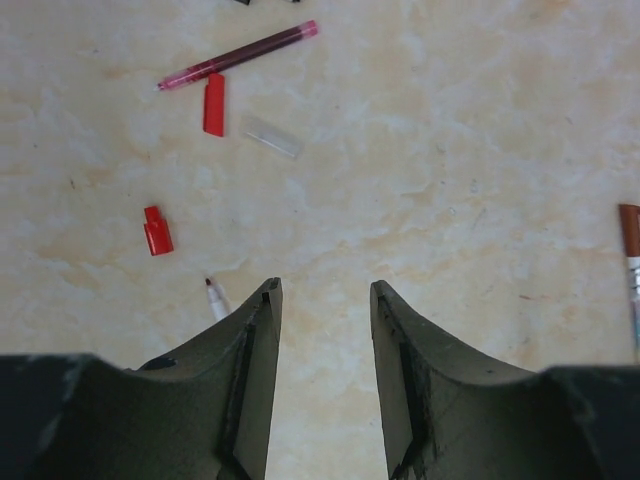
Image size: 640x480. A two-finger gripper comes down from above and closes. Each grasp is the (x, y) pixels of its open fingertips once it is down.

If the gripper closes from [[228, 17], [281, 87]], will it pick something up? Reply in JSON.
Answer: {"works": true}

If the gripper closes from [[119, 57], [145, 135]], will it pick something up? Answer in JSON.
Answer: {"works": false, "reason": "misses"}

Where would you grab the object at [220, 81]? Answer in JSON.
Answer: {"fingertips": [[223, 20], [252, 96]]}

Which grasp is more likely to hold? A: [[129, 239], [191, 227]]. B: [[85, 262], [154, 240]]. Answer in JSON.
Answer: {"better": "A", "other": "finger_hits_object"}

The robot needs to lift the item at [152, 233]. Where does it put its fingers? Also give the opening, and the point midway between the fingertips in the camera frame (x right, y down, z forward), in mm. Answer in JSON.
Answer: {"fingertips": [[133, 236], [184, 224]], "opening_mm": 36, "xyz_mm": [-117, -7, 275]}

